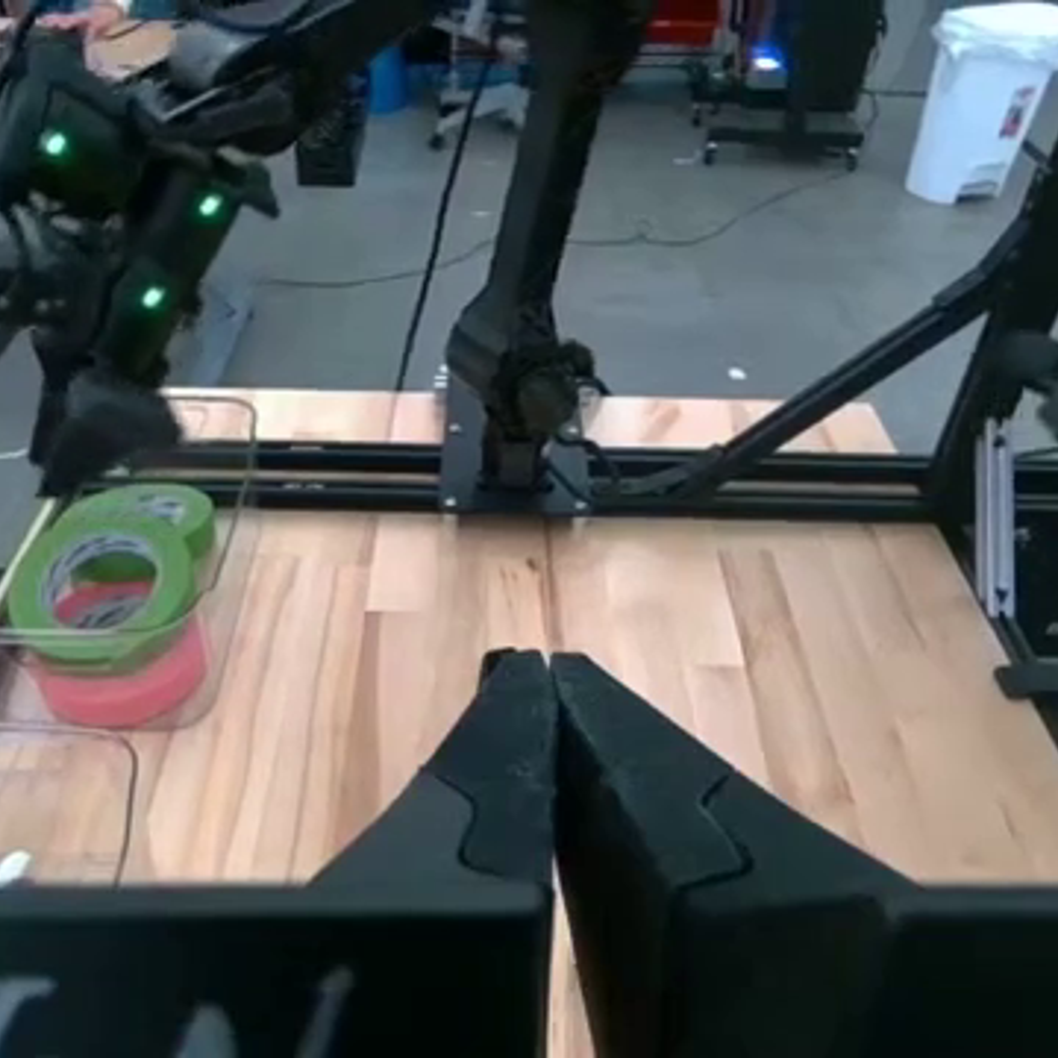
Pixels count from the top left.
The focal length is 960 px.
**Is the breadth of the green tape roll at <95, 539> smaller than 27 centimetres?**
Yes.

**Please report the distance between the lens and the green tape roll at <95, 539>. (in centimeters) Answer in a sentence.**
The range from the camera to the green tape roll at <95, 539> is 68.3 centimetres.

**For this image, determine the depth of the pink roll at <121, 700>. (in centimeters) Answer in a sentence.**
Relative to the camera, the pink roll at <121, 700> sits at a depth of 62.4 centimetres.

